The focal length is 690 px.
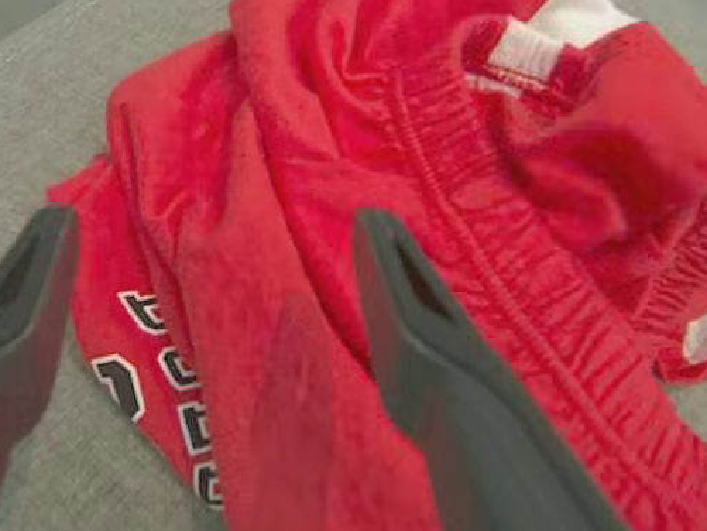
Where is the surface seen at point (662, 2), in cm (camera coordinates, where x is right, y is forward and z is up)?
(13.4, 32.6, 11.6)

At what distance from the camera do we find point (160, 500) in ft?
0.484

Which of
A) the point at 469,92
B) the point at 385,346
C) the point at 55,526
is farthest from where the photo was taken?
the point at 469,92

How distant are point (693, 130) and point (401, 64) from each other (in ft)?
0.213

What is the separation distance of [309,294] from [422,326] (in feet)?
0.160

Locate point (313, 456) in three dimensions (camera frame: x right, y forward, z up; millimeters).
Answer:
(-7, 125, -33)

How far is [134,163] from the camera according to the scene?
0.481 feet

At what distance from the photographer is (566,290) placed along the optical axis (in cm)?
14.9

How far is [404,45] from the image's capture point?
18.6cm

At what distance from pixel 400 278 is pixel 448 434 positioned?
0.022m

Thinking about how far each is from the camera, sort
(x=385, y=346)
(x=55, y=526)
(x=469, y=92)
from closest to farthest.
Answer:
(x=385, y=346) < (x=55, y=526) < (x=469, y=92)

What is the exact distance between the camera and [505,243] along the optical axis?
151 mm

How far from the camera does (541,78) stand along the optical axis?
0.208 m

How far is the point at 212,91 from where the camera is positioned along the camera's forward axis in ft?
0.522

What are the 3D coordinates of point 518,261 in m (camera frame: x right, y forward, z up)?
(0.032, 0.150, 0.001)

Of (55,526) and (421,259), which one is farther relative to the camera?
(55,526)

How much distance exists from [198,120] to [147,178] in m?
0.020

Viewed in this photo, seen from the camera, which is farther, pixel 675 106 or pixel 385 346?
pixel 675 106

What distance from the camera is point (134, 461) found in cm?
14.9

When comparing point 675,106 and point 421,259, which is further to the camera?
point 675,106

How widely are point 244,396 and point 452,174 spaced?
0.220 feet

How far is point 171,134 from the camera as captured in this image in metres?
0.147

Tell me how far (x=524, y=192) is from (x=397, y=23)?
6.5 cm
